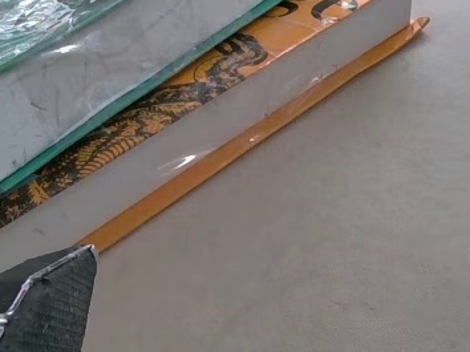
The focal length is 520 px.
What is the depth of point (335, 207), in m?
0.174
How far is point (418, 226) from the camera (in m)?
0.162
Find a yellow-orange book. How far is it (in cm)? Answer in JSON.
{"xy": [341, 24], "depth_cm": 20.1}
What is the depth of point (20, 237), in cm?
16.4
